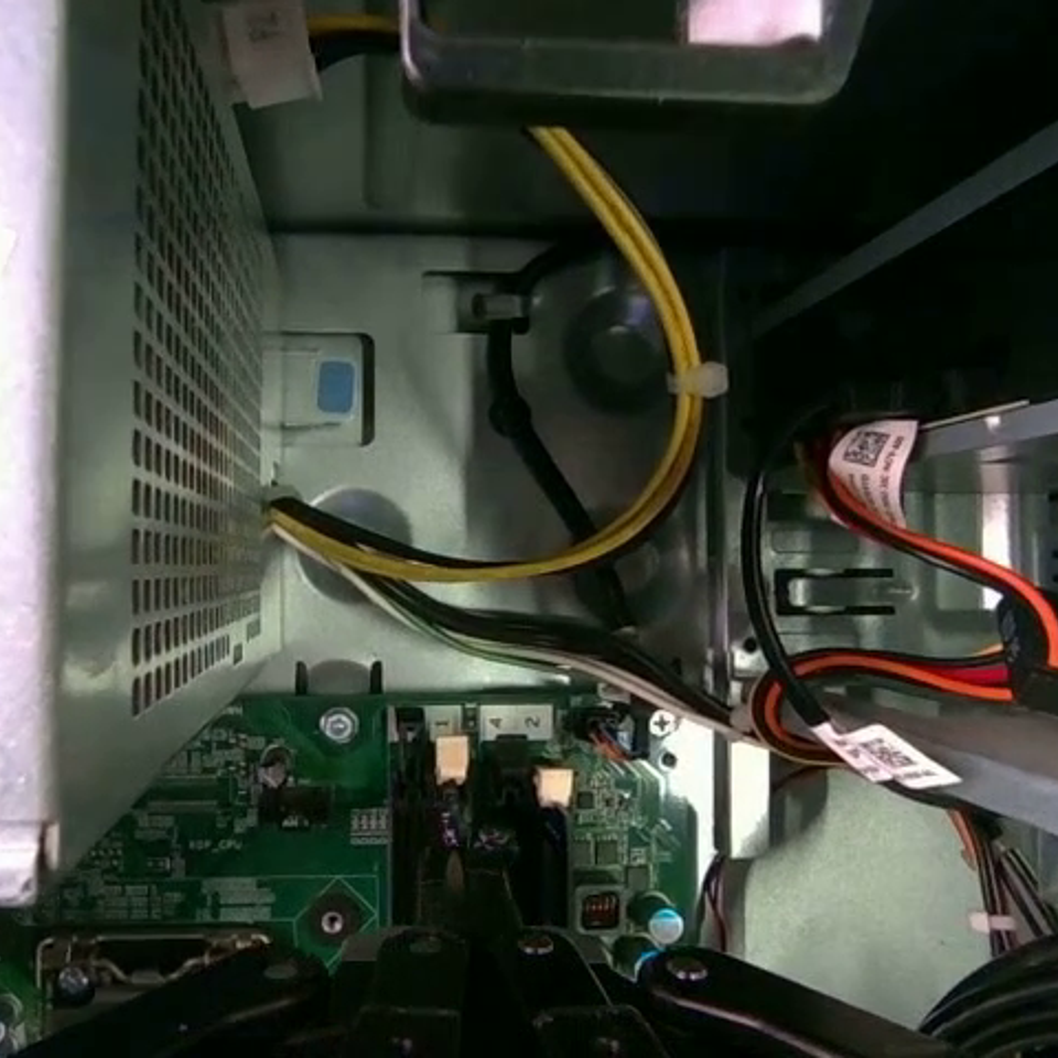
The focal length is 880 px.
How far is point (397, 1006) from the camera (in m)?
0.085
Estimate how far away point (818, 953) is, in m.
0.214
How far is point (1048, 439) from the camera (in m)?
0.121
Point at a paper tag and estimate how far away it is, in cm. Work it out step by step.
Position in the image: (869, 457)
Edges: (829, 463), (903, 472)
Size in pixels = √((903 - 829)² + (472 - 463)²) = 75 px
Real size ≈ 1.2 cm
Distance = focal length · real size / size in pixels = 880 · 1.2 / 75 = 14.1 cm
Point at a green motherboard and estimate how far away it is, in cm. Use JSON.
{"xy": [258, 838], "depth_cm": 19.2}
